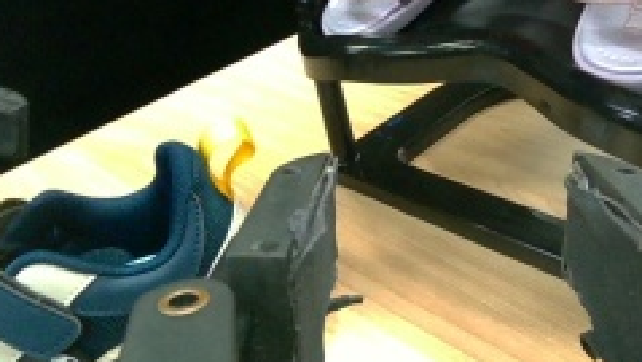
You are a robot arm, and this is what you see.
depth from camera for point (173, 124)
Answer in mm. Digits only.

526

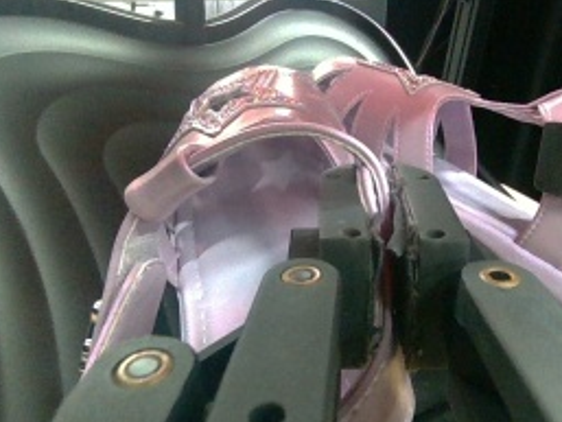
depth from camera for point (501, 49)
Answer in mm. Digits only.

1312

